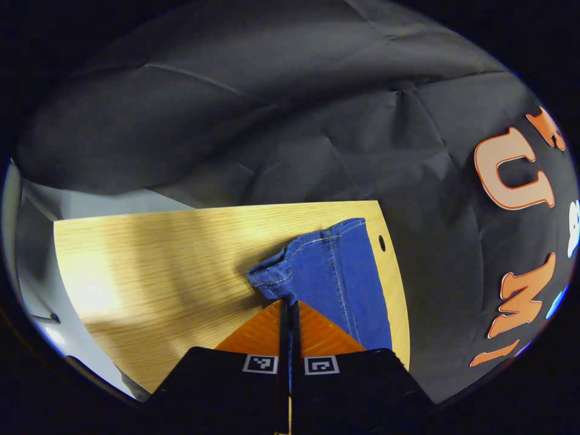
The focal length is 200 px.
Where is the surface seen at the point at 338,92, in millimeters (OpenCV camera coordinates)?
(135, -407, 430)

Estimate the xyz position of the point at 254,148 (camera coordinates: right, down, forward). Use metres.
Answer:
(-0.128, -0.282, 0.652)

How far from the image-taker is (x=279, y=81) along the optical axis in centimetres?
34.5

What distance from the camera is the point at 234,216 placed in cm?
18.5

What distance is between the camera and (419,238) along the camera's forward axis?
0.566 meters

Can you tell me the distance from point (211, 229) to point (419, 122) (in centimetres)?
68.6

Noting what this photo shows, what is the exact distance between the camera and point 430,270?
539 mm

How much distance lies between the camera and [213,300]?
13.6 centimetres

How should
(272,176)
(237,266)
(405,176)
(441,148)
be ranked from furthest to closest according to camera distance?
(272,176), (405,176), (441,148), (237,266)

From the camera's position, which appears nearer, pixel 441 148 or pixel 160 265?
pixel 160 265

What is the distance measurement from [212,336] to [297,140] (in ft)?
2.196

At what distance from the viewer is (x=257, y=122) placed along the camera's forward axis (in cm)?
50.2

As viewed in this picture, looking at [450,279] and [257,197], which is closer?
[450,279]

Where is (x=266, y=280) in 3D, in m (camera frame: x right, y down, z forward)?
(-0.021, 0.063, 0.162)

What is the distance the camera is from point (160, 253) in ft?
0.387

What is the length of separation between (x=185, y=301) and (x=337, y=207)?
31.3 centimetres

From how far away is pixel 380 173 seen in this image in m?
0.622

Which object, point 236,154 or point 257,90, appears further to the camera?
point 236,154

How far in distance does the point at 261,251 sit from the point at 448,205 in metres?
0.619

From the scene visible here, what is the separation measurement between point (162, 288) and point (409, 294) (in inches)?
31.55

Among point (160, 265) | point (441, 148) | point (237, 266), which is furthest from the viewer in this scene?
point (441, 148)

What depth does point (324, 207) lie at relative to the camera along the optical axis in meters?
0.325

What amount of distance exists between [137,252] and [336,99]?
2.025 feet
